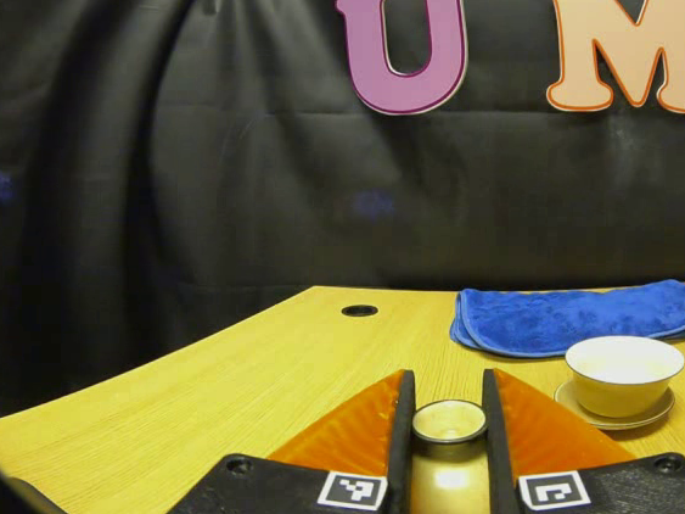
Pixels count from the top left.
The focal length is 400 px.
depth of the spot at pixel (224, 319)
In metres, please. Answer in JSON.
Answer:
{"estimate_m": 0.716}
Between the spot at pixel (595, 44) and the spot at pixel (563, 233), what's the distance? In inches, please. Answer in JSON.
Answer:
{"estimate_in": 14.3}
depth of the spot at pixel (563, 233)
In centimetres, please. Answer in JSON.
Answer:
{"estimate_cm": 56.3}
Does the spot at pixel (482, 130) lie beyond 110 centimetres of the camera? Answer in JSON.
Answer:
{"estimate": false}
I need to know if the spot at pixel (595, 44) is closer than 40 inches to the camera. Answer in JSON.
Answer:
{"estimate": true}
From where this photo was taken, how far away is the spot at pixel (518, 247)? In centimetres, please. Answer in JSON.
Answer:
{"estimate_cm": 60.4}
